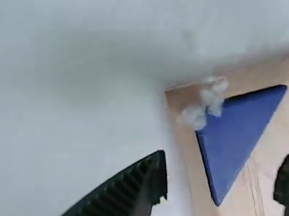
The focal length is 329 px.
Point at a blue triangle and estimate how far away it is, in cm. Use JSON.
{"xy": [241, 128], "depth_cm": 15.9}
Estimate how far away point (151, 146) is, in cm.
15.7
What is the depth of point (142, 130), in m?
0.155
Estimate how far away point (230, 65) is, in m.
0.156
